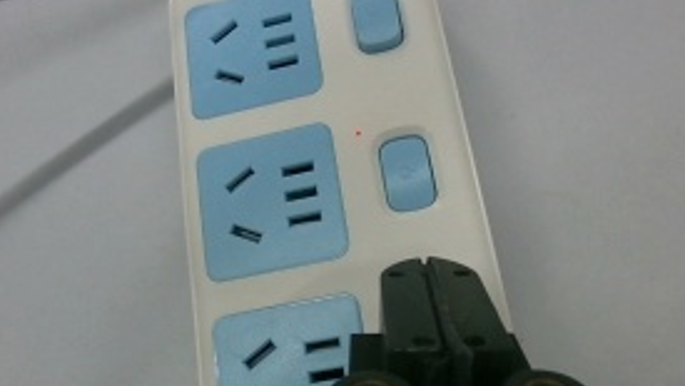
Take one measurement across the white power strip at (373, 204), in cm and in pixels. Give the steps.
Physical span: about 7.0 cm
Endpoints: (188, 222), (480, 194)
Apparent span = sqrt((480 - 188)^2 + (222 - 194)^2) = 293 px
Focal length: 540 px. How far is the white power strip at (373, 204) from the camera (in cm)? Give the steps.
Distance from the camera = focal length * physical span / apparent span = 540 * 7.0 / 293 = 12.9 cm
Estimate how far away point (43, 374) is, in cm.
16.1
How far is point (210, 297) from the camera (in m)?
0.126
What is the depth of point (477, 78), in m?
0.163
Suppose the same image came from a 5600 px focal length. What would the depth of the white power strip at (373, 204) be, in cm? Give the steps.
Distance from the camera = focal length * physical span / apparent span = 5600 * 7.0 / 293 = 133.8 cm
